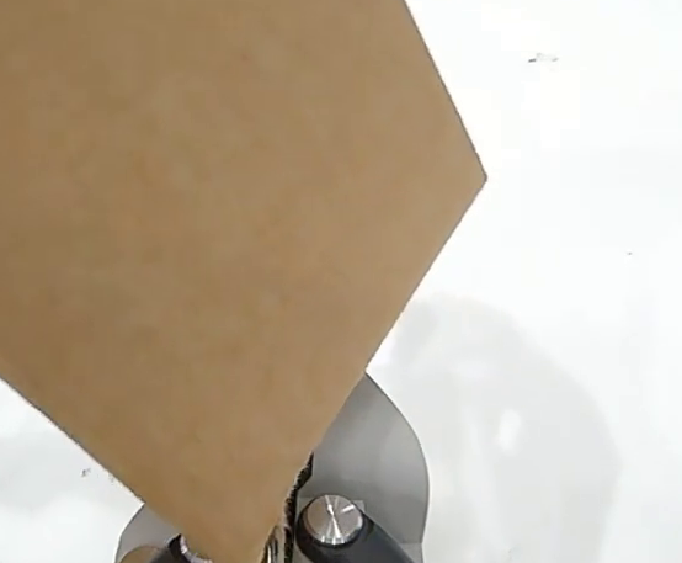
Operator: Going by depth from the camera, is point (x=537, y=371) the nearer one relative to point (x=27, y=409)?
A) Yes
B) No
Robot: A
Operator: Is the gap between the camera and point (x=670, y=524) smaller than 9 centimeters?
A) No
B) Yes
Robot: A
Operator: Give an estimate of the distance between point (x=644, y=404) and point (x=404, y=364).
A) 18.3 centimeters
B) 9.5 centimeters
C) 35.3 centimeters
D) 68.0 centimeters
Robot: B
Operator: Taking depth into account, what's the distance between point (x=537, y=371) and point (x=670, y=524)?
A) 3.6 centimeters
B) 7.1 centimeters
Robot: B
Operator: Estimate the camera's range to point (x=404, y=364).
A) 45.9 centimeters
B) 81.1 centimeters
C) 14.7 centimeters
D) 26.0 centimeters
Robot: D
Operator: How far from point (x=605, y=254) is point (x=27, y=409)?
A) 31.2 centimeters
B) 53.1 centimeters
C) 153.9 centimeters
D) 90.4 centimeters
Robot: A
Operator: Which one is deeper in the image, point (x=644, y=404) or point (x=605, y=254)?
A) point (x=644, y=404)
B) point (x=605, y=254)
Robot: B
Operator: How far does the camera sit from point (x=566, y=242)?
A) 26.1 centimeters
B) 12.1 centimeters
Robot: A
